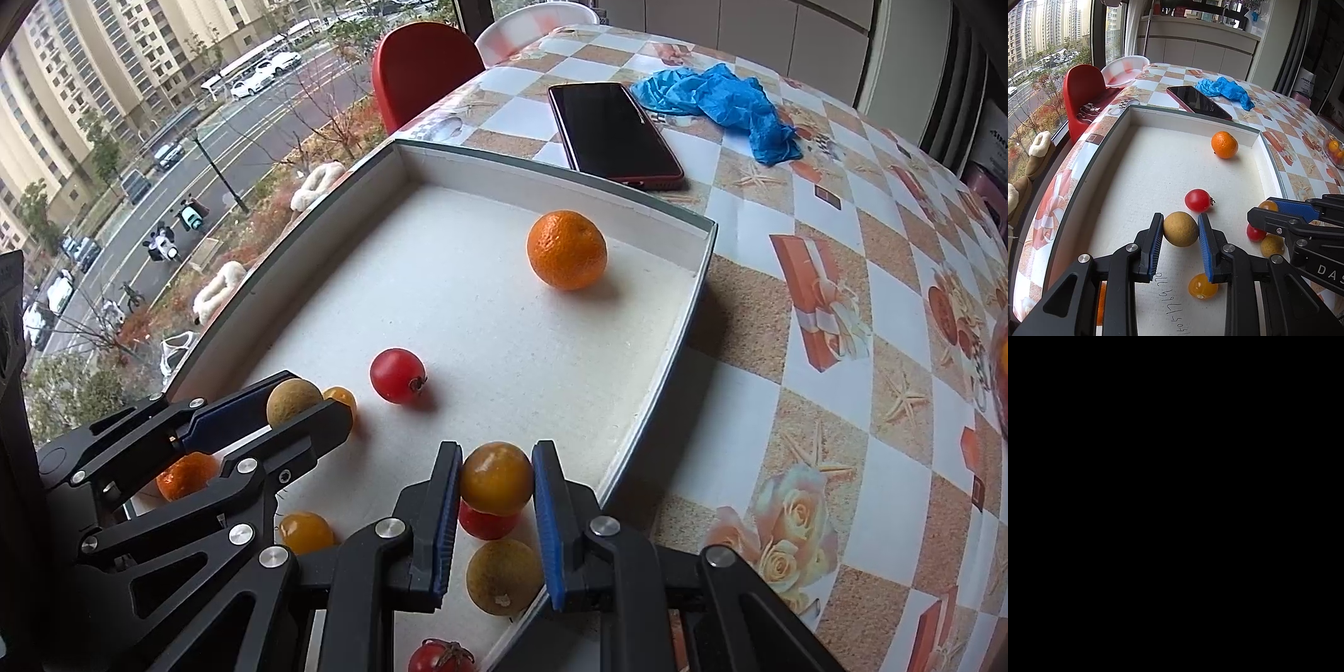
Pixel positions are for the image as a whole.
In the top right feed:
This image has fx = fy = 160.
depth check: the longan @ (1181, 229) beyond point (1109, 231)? No.
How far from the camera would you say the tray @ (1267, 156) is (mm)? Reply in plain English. 195 millimeters from the camera.
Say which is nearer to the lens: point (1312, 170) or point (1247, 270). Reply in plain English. Point (1247, 270) is the nearer one.
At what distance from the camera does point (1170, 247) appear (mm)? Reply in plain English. 130 millimeters or so.
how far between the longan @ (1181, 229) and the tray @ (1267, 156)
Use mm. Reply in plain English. The distance is about 166 millimeters.
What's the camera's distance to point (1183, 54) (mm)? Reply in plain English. Close to 1282 millimeters.
